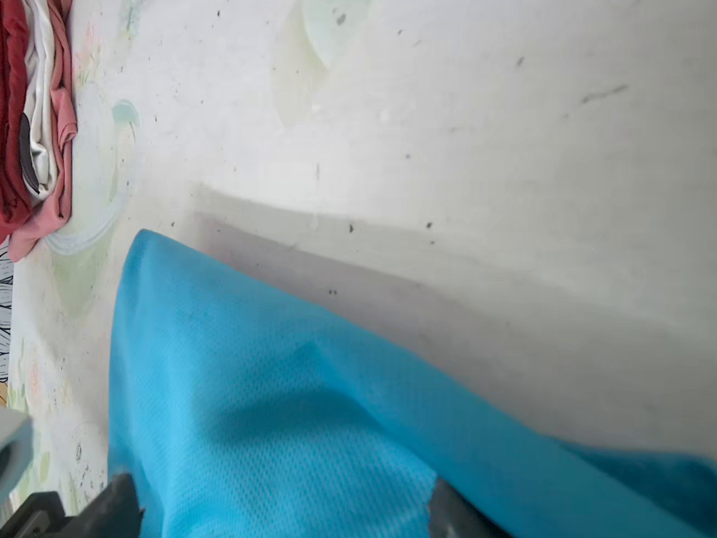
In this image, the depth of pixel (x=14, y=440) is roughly 119 millimeters.
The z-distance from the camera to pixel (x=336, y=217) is 127 millimeters.
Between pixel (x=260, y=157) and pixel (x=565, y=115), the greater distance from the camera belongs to pixel (x=260, y=157).
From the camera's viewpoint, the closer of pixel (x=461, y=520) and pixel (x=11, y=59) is pixel (x=461, y=520).
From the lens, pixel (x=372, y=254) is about 118 millimeters away.
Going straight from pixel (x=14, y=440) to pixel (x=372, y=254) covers 153 millimeters.
